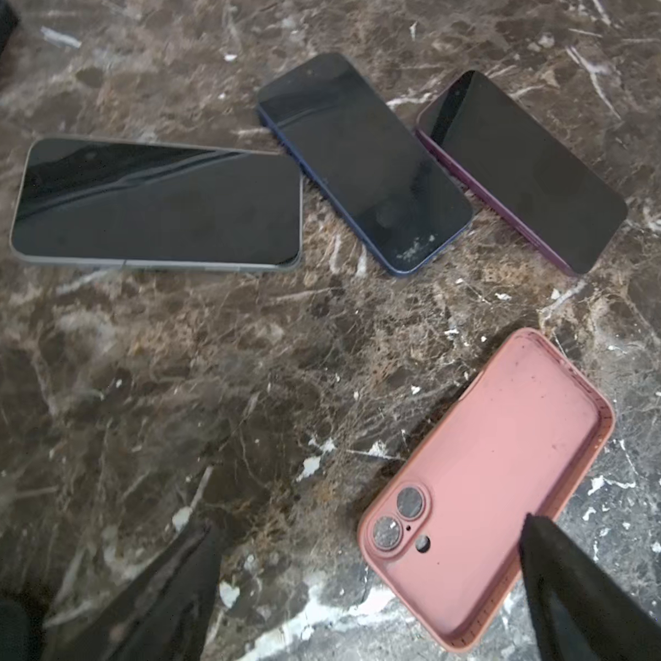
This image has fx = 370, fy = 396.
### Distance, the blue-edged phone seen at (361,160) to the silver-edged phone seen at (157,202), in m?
0.120 meters

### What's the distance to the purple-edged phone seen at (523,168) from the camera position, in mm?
248 millimeters

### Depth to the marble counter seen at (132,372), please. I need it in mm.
189 millimeters

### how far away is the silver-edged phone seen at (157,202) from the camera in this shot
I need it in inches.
8.1 inches

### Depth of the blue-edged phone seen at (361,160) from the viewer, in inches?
9.1 inches

